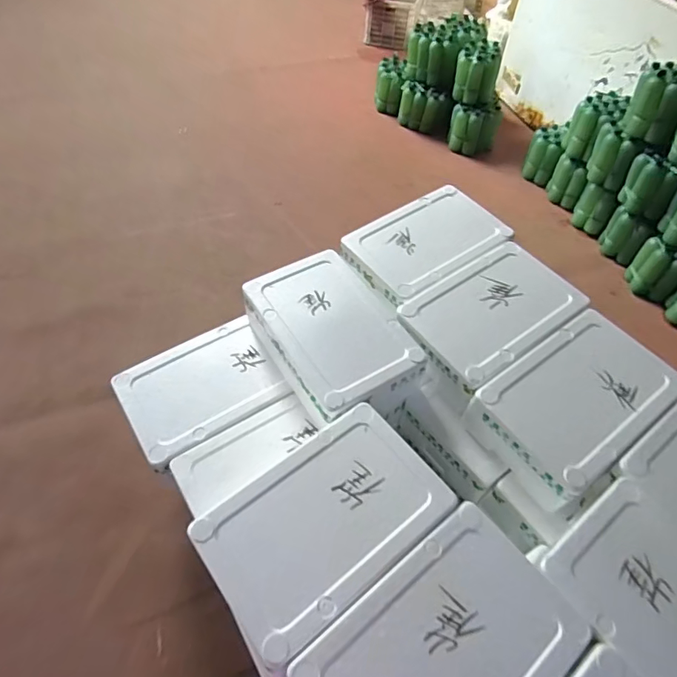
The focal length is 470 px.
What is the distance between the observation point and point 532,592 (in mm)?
791

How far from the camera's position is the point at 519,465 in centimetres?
104.9

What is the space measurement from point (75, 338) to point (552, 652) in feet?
5.698

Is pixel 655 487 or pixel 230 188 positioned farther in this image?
pixel 230 188

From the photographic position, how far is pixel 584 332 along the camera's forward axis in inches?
43.64

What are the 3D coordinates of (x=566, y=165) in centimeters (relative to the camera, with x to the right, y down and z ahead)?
(103.7, -78.7, 215.5)

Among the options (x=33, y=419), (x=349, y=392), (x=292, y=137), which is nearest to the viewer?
(x=349, y=392)

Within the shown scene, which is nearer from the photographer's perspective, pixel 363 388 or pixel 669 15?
pixel 363 388

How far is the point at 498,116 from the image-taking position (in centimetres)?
232.7

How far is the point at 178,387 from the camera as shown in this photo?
3.796ft

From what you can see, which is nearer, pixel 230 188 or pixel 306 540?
pixel 306 540

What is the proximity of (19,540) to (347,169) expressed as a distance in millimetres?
2041

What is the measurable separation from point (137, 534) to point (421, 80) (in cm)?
242.3

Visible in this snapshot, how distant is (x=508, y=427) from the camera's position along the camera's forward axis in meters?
0.984

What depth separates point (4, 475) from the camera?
144.3 cm

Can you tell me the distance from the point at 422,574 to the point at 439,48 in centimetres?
244.6

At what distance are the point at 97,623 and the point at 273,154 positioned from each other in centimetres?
205.1

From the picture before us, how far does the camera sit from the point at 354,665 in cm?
72.1

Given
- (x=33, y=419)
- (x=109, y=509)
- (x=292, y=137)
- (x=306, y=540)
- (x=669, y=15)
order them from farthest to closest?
1. (x=292, y=137)
2. (x=669, y=15)
3. (x=33, y=419)
4. (x=109, y=509)
5. (x=306, y=540)

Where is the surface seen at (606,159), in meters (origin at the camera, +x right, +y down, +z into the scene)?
(1.085, -0.725, 1.918)

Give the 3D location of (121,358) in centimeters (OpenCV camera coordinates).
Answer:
(-79.0, 7.2, 172.7)

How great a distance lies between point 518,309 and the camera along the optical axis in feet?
3.774

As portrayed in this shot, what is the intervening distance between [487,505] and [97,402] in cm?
128.6
